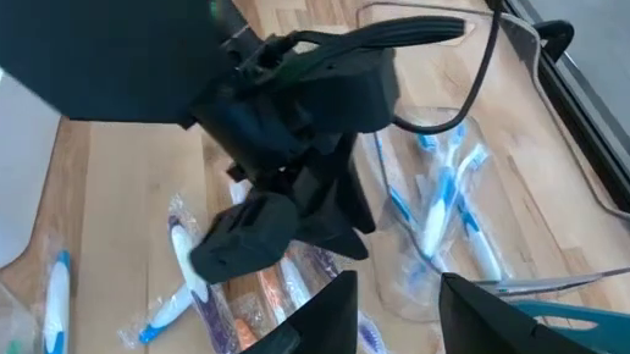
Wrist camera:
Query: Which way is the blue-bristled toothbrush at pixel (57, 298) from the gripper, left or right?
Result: left
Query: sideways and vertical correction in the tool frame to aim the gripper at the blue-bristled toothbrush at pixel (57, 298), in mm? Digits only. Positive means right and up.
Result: (-209, -82)
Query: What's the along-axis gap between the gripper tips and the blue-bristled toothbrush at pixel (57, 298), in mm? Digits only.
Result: 126
